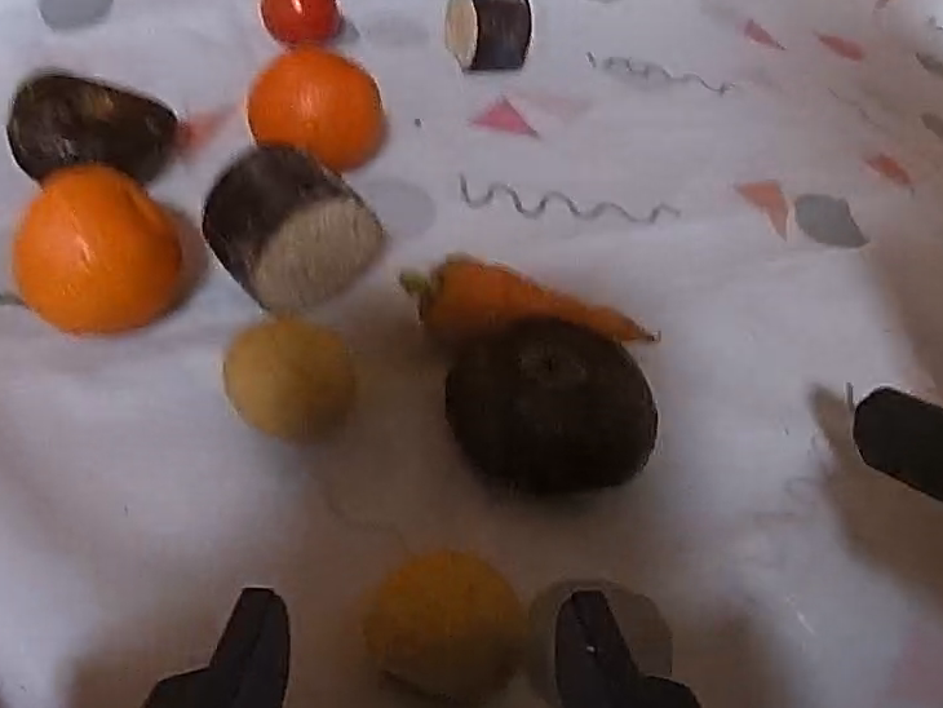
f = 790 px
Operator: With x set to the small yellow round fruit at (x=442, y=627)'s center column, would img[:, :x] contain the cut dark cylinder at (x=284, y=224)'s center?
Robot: yes
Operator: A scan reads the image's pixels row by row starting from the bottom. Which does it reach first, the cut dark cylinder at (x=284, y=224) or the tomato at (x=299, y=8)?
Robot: the cut dark cylinder
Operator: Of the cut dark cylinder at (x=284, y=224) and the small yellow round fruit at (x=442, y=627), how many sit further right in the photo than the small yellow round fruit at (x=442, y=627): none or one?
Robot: none
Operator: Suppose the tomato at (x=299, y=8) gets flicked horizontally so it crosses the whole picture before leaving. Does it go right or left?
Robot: right
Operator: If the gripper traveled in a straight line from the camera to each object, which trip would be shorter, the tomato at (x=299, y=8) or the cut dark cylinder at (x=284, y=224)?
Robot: the cut dark cylinder
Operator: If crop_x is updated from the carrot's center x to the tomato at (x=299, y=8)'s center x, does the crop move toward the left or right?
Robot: left
